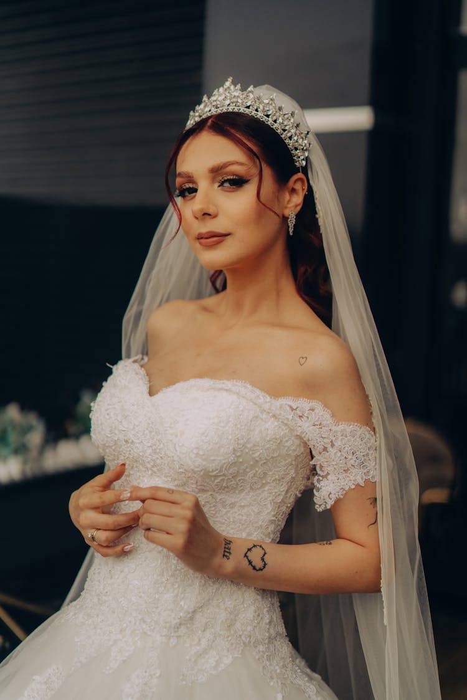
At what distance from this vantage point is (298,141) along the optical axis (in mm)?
1802

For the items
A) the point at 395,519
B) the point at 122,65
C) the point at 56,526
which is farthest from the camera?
the point at 122,65

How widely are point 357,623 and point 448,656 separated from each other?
221 centimetres

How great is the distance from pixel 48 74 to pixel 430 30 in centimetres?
233

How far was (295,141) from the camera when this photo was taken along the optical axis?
1800mm

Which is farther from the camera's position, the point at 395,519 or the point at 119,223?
the point at 119,223

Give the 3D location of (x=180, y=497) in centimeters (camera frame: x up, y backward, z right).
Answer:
(-28, -151, -10)

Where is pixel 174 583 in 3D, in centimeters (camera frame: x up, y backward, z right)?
(-50, -167, -13)

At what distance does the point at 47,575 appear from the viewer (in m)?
4.03

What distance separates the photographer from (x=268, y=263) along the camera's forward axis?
1845 millimetres

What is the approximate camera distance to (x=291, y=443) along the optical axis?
1688 millimetres

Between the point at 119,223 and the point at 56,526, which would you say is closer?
the point at 56,526

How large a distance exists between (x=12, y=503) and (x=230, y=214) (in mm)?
2656

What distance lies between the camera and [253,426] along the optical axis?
1658 mm

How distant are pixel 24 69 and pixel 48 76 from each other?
0.53 feet

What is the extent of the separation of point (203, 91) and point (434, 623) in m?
3.14

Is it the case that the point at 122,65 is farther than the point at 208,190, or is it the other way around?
the point at 122,65

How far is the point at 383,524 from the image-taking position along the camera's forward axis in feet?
5.37

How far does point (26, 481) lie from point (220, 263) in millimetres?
2606

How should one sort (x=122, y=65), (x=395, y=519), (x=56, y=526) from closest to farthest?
(x=395, y=519) → (x=56, y=526) → (x=122, y=65)

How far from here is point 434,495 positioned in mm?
3447

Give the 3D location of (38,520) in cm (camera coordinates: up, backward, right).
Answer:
(-87, -400, -99)

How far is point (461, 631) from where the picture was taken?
4.16 meters
